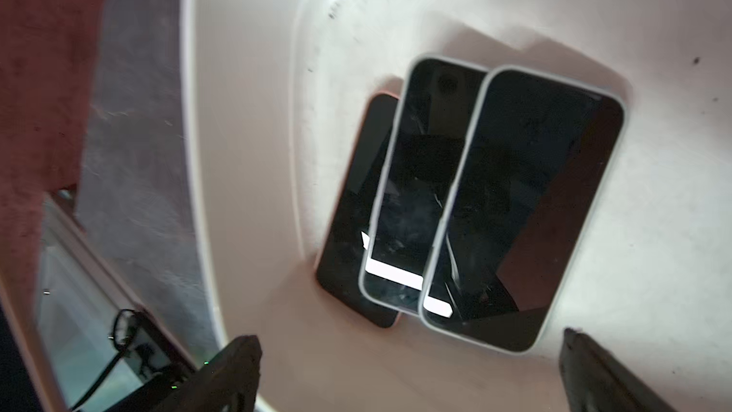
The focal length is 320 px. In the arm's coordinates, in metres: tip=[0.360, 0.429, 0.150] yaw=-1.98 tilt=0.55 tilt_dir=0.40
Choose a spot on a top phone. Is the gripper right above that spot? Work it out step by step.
Top phone: pixel (525, 209)
Spot straight below the gripper: (481, 249)
Offset right in the picture ≈ 0.024 m
Offset up in the picture ≈ 0.025 m
Picture right, in the arm's axes = (cos(yaw), sin(yaw)) = (cos(-1.98), sin(-1.98)) = (-0.398, -0.917)
Picture up, in the arm's axes = (-sin(yaw), cos(yaw)) = (0.917, -0.398)
Move = offset right * picture right + offset up * picture up = 0.024 * (-0.398, -0.917) + 0.025 * (0.917, -0.398) = (0.013, -0.032) m
Goal = tip + move = (0.360, 0.429) + (0.013, -0.032) = (0.373, 0.397) m
Distance to move = sqrt(0.013^2 + (-0.032)^2) = 0.035 m
Lined up (within 0.02 m)? 0.035 >= 0.02, so no
